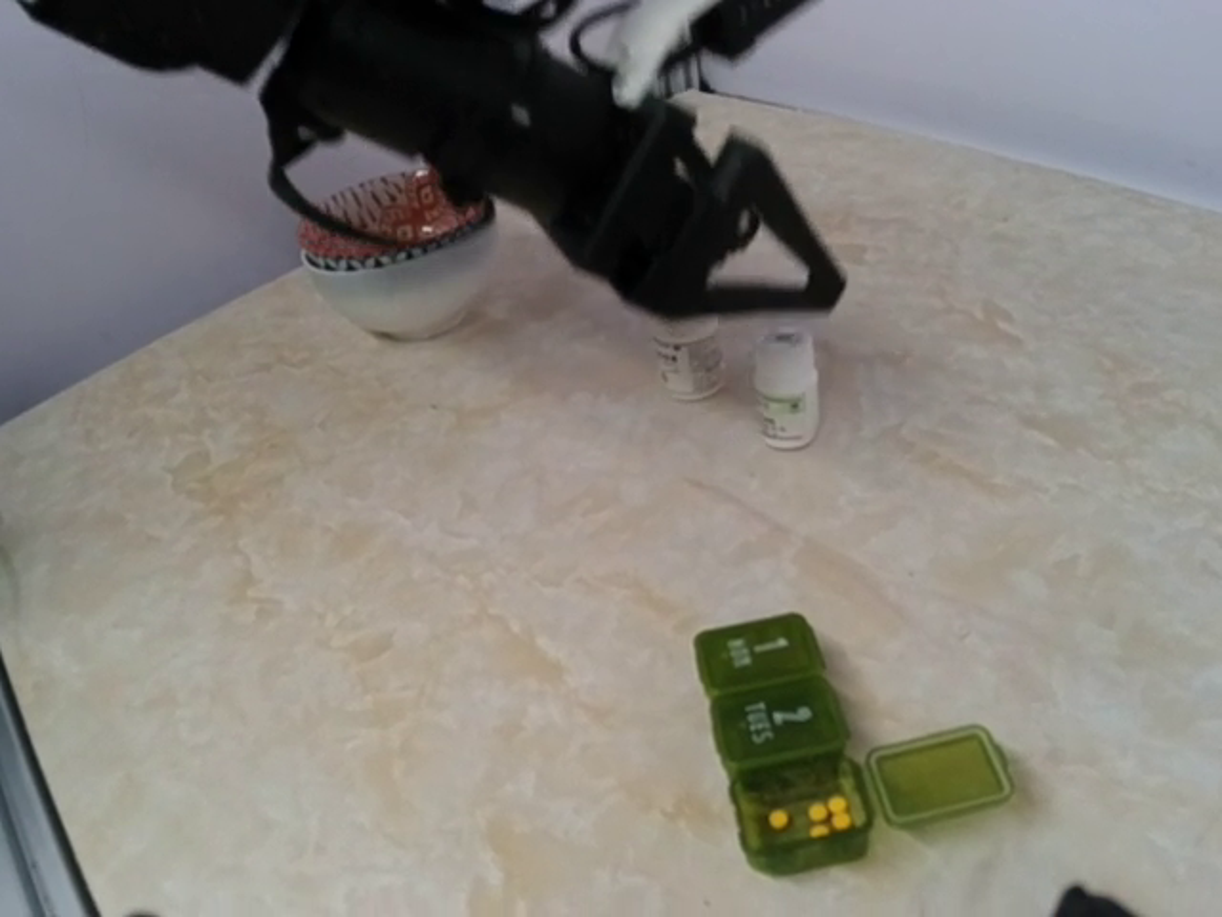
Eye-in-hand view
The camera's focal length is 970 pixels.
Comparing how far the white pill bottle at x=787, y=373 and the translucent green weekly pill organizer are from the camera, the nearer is the translucent green weekly pill organizer.
